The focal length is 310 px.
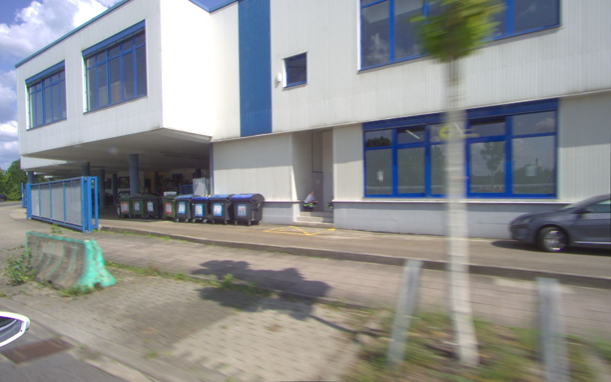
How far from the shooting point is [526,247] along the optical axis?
8.73m

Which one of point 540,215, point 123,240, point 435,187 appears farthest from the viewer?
point 435,187

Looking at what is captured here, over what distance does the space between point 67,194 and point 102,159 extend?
50.9 feet

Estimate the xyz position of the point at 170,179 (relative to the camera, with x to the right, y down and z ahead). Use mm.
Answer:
(-16945, -2059, 39057)

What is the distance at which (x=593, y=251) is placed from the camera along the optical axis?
812 centimetres

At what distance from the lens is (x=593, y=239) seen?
24.1ft

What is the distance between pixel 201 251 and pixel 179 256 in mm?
576

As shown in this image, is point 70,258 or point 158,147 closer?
point 70,258

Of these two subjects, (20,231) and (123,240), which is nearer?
(123,240)

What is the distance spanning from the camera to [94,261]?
16.7 feet

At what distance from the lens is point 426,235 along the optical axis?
36.9ft

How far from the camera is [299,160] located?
14.8 metres

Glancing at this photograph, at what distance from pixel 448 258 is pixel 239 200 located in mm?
9811

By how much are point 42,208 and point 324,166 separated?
51.0 feet

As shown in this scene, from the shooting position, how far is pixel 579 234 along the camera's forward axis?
24.5 feet

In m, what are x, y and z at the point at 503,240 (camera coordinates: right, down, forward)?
(6.35, 1.34, 10.02)

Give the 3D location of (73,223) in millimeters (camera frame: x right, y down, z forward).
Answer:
(-9832, 1086, 13211)

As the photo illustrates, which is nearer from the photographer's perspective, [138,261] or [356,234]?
[138,261]

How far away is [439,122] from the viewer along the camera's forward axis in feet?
36.1

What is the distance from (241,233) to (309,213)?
3870 millimetres

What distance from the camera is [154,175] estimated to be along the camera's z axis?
4335 cm

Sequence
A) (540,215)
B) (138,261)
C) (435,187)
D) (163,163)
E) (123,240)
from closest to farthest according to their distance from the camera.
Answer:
(138,261)
(540,215)
(123,240)
(435,187)
(163,163)

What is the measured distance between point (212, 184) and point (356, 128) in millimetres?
8778
